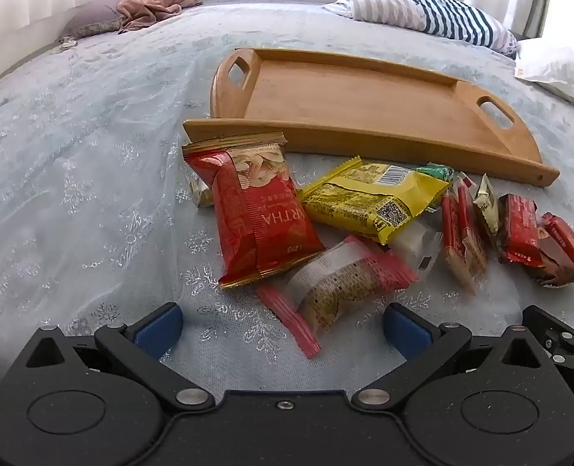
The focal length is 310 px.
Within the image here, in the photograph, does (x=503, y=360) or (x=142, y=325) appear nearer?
(x=503, y=360)

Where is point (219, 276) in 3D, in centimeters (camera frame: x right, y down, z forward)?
(-3.5, 2.2, 15.8)

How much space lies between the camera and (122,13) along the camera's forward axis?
77.7 centimetres

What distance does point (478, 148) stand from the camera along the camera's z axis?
0.230 meters

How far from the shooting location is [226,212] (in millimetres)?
156

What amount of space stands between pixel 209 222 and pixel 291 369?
0.099 m

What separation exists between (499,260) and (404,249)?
7.9 cm

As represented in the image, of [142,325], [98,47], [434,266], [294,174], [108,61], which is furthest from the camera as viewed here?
[98,47]

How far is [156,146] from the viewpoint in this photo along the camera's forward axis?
23.4cm

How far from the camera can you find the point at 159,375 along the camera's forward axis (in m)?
0.065

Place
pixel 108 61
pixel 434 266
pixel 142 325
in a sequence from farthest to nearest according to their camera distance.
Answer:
pixel 108 61, pixel 434 266, pixel 142 325

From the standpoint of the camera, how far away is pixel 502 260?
6.60 inches

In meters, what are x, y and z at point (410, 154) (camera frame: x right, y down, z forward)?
(0.103, -0.065, 0.237)

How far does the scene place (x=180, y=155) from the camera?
0.735 ft

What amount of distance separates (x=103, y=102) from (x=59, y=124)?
0.062 meters

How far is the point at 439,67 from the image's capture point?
1.521 ft

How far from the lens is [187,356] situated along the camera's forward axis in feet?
0.423

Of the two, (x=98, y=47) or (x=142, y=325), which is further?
(x=98, y=47)

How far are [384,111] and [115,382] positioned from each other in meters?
0.330

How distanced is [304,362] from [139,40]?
0.814m

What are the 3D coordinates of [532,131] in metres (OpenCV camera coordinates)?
(0.362, -0.150, 0.331)

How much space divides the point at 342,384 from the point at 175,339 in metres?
0.077

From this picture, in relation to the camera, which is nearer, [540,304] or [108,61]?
[540,304]
